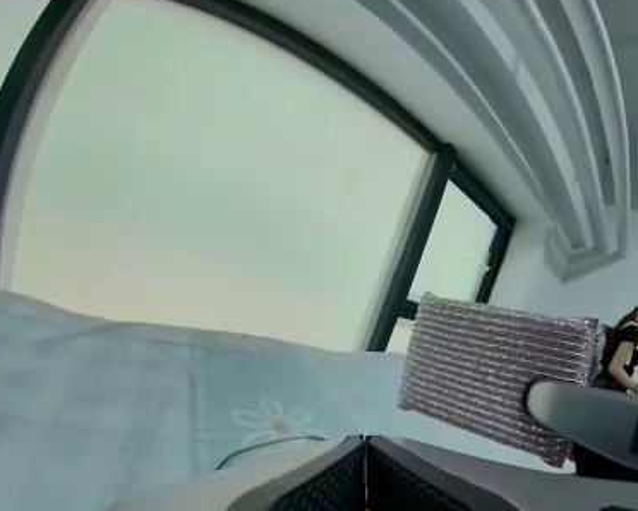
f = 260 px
Along the camera's viewing axis, pixel [297, 292] is 43.6 inches out.
Comparing pixel [565, 120] with pixel [246, 446], the object at greater depth is pixel [565, 120].
The distance from the camera to pixel [537, 448] is 3.4 inches.
